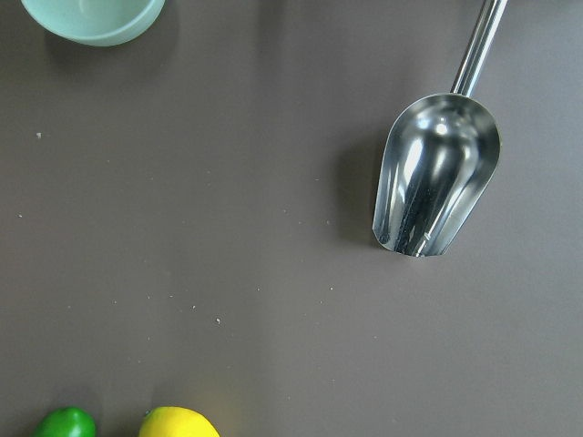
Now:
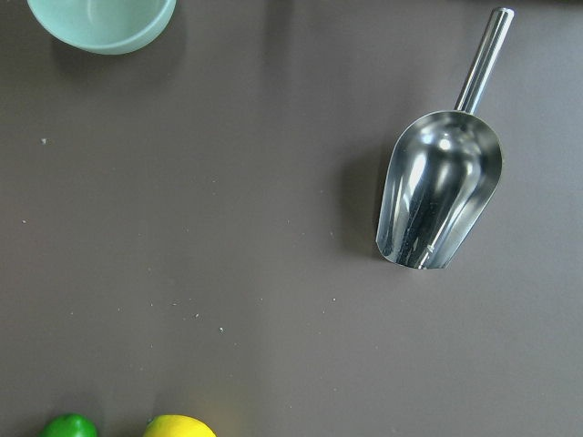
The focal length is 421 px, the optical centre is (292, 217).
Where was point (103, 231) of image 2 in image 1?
[99, 224]
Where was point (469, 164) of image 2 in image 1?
[467, 148]
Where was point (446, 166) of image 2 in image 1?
[443, 151]
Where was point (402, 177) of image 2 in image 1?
[398, 164]
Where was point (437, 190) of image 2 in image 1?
[434, 176]
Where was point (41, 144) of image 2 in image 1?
[36, 138]
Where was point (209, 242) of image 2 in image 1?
[204, 233]
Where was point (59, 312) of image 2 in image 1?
[56, 305]
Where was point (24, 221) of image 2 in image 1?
[20, 215]
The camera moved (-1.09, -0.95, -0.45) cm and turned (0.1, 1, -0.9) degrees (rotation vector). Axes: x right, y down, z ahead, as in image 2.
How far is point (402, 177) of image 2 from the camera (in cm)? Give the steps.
Same point in image 1: (398, 164)
Lens distortion: small
With the camera's turn undone = (398, 164) rotated by (-0.1, -1, 0.9) degrees = (391, 167)
Parallax in x = 391 - 402 = -11 px
Pixels from centre = 391 - 292 = 99 px
Depth = (focal length * move right - pixels from centre * move ahead) / parallax = (421 * (-1.09) - 99 * (-0.45)) / (-11) = (-458.89 - (-44.55)) / (-11) = -414.34 / (-11) = 37.7 cm
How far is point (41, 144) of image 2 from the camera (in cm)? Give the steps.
Same point in image 1: (36, 138)
Lens distortion: small
With the camera's turn undone = (36, 138) rotated by (-0.1, -1, 0.9) degrees = (27, 134)
Parallax in x = 27 - 41 = -14 px
Pixels from centre = 27 - 292 = -265 px
Depth = (focal length * move right - pixels from centre * move ahead) / parallax = (421 * (-1.09) - (-265) * (-0.45)) / (-14) = (-458.89 - 119.25) / (-14) = -578.14 / (-14) = 41.3 cm
